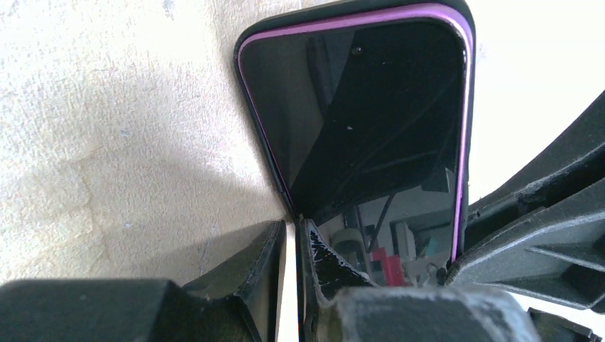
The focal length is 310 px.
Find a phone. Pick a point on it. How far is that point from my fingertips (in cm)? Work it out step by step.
Where the fingertips would meet: pixel (290, 225), depth ≈ 14.8 cm
Phone: pixel (356, 73), depth ≈ 10.3 cm
Forward = object depth - fingertip depth = 10.3 - 14.8 = -4.5 cm
Right of the fingertips ≈ 2.4 cm
Down from the fingertips ≈ -5.9 cm
Straight-line distance = sqrt(forward^2 + right^2 + down^2) = sqrt((-4.5)^2 + 2.4^2 + (-5.9)^2) = 7.8 cm
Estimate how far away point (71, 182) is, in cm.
8.9
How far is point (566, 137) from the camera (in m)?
0.142
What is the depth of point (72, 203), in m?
0.091
